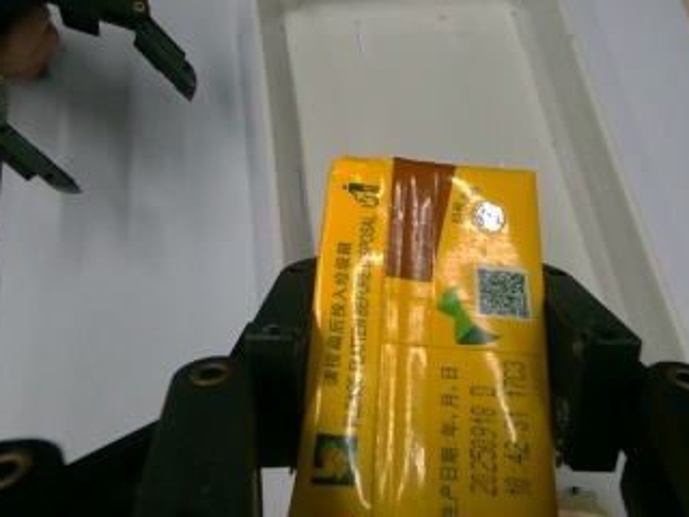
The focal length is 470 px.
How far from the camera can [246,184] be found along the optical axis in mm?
300

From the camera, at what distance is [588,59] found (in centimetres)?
33.2

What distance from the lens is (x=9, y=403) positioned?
0.841 ft

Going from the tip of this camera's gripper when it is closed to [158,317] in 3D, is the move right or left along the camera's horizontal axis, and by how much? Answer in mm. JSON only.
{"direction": "left", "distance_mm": 121}

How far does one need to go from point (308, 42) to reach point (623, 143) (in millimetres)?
230

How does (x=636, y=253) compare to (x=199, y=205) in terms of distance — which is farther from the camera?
(x=199, y=205)

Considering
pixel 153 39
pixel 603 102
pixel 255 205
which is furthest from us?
pixel 603 102

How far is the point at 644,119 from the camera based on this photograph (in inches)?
12.36

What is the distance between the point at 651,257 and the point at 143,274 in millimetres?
286

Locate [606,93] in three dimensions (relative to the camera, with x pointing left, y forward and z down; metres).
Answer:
(-0.187, 0.321, -0.118)

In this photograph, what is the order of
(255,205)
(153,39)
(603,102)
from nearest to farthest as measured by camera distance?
(153,39)
(255,205)
(603,102)

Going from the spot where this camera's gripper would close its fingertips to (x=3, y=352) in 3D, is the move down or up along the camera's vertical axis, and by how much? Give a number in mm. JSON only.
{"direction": "down", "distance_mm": 43}

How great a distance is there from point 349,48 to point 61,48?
0.202m

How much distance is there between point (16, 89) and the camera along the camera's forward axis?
1.068 feet

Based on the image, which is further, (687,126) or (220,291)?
(687,126)

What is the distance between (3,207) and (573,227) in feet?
1.149

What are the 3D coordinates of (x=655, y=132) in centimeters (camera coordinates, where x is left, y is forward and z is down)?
(-21.7, 31.1, -8.8)

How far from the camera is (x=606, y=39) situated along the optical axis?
338 mm

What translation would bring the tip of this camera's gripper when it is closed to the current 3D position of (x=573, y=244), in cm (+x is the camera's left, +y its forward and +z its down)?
(-12.5, 16.7, -1.7)

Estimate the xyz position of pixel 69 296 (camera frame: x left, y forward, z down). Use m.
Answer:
(0.157, 0.276, 0.022)

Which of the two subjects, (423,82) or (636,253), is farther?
(423,82)

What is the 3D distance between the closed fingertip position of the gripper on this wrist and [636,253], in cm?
20.3

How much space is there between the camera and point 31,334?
26.9cm

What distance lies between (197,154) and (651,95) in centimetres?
31.9

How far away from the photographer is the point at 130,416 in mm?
253

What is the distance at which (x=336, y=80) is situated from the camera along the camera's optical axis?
323 mm

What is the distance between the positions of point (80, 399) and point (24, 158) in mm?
126
